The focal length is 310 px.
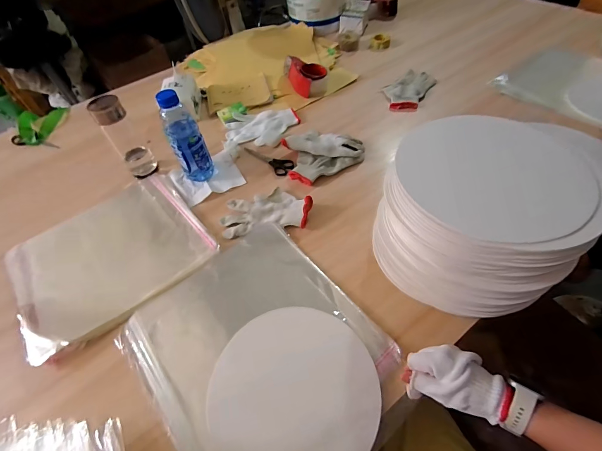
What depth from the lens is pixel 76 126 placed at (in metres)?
0.921

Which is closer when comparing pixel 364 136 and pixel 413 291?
pixel 413 291

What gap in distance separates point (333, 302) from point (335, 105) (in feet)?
1.967

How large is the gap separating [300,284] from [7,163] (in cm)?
82.3

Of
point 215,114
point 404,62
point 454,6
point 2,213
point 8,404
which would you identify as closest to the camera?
point 8,404

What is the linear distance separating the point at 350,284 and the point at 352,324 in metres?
0.076

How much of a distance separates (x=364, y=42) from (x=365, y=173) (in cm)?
62.8

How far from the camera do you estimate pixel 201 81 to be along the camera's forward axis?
3.377ft

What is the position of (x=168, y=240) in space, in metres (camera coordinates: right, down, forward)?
(-0.268, 0.030, 0.638)

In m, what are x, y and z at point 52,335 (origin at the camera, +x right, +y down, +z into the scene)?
(-0.402, 0.178, 0.509)

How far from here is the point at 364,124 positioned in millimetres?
826

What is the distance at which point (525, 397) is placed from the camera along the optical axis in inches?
13.90

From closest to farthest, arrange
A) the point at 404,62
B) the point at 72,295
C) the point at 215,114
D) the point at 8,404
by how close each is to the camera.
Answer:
1. the point at 8,404
2. the point at 72,295
3. the point at 215,114
4. the point at 404,62

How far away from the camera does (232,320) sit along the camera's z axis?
518mm

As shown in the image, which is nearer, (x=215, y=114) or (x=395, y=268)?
(x=395, y=268)

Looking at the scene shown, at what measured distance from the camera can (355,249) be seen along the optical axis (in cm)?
59.5

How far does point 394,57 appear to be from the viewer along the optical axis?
101.5cm

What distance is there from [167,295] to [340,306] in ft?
0.993

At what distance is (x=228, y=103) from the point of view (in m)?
0.921

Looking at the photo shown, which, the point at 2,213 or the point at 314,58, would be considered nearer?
the point at 2,213

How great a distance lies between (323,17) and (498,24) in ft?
2.012

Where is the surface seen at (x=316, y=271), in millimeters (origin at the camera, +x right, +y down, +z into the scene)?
(28, 82, 557)

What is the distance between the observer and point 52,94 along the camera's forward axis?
1.957m
